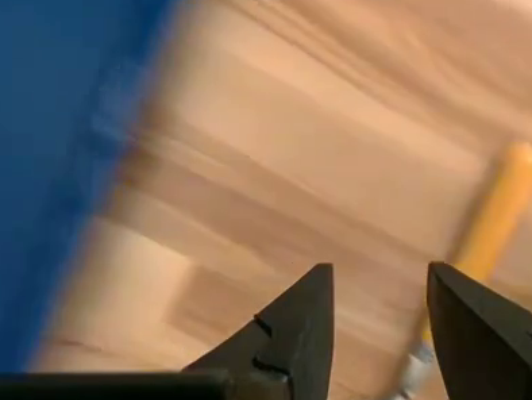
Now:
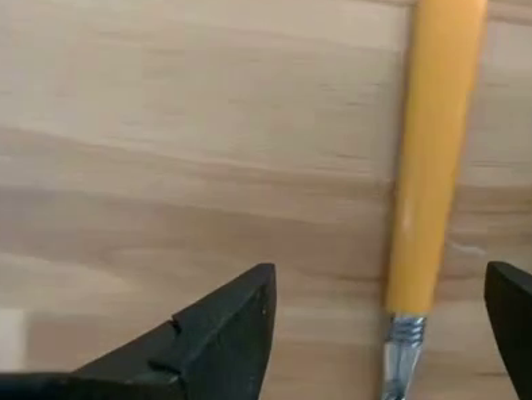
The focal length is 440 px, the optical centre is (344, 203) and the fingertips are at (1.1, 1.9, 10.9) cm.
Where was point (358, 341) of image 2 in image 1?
[390, 349]
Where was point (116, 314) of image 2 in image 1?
[251, 283]
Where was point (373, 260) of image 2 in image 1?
[415, 301]
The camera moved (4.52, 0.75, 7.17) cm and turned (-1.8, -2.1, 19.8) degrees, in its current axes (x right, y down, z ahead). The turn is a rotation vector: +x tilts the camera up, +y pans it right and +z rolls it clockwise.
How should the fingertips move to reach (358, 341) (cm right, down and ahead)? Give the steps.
Same point in image 1: (390, 349)
Lens distortion: small
With the camera's turn undone = (390, 349) rotated by (1.8, 2.1, -19.8) degrees = (450, 308)
Parallax in x = 450 − 358 = 92 px
Pixels from centre = 450 − 344 = 106 px
Depth = (focal length × move right − pixels from centre × move ahead) ÷ parallax = (440 × 4.52 − 106 × 7.17) ÷ 92 = (1988.8 − 760.02) ÷ 92 = 1228.78 ÷ 92 = 13.4 cm
Right of the camera = (x − centre x) × depth ÷ focal length = (358 − 344) × 13.4 ÷ 440 = 0.4 cm
Down from the camera = (y − centre y) × depth ÷ focal length = (341 − 203) × 13.4 ÷ 440 = 4.2 cm
Offset = (right, down, depth) − fingertips = (0.4, 4.2, 13.4) − (1.1, 1.9, 10.9) = (-0.7, 2.3, 2.5) cm
Between the fingers? no
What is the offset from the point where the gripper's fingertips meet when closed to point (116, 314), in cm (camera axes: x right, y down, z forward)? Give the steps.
Same point in image 1: (251, 283)
Lens distortion: small
With the camera's turn undone = (251, 283) rotated by (1.8, 2.1, -19.8) degrees = (298, 292)
Parallax in x = 298 − 116 = 182 px
Pixels from centre = 298 − 344 = -46 px
Depth = (focal length × move right − pixels from centre × move ahead) ÷ parallax = (440 × 4.52 − (-46) × 7.17) ÷ 182 = (1988.8 − (-329.82)) ÷ 182 = 2318.62 ÷ 182 = 12.7 cm
Right of the camera = (x − centre x) × depth ÷ focal length = (116 − 344) × 12.7 ÷ 440 = -6.6 cm
Down from the camera = (y − centre y) × depth ÷ focal length = (314 − 203) × 12.7 ÷ 440 = 3.2 cm
Offset = (right, down, depth) − fingertips = (-6.6, 3.2, 12.7) − (1.1, 1.9, 10.9) = (-7.7, 1.3, 1.8) cm
Between the fingers? no
